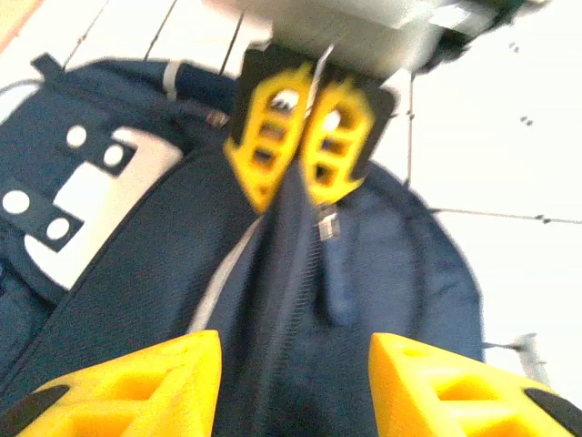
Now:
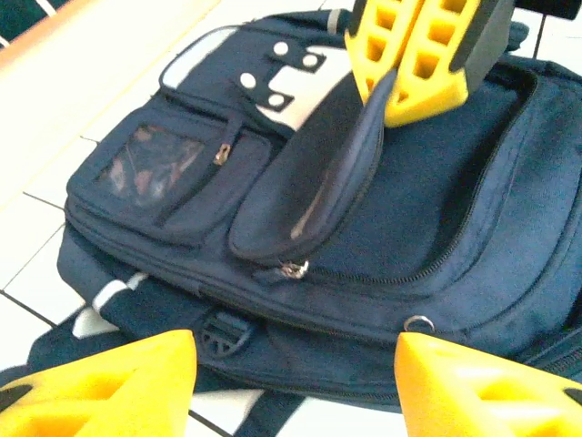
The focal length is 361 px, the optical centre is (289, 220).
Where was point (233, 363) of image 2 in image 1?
out of view
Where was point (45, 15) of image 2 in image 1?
out of view
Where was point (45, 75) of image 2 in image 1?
out of view
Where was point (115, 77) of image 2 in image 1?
out of view
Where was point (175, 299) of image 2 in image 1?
out of view
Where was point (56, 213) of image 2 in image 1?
out of view
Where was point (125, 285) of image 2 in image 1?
out of view
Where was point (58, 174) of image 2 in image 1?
out of view
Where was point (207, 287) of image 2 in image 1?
out of view
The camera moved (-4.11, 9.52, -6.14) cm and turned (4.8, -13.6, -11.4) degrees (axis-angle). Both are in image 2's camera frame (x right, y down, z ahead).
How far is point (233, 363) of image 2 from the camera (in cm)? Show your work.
In image 1: out of view, so can't triangulate
Depth: about 21.7 cm
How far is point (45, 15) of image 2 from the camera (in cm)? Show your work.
In image 1: out of view, so can't triangulate
Depth: about 44.3 cm
